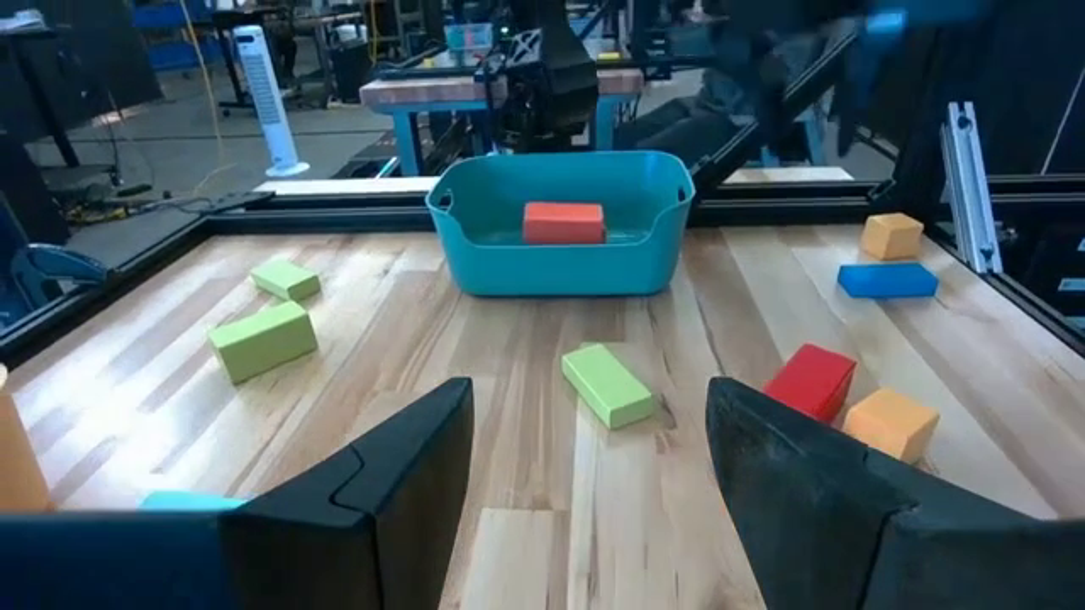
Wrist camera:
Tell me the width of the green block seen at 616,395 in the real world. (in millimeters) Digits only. 32
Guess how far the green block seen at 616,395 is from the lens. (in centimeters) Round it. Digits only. 31
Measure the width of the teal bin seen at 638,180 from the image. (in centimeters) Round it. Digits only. 18
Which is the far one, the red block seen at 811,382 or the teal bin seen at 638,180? teal bin
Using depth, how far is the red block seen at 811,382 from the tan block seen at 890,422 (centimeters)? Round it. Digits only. 4
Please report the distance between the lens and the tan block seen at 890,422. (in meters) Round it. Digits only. 0.26
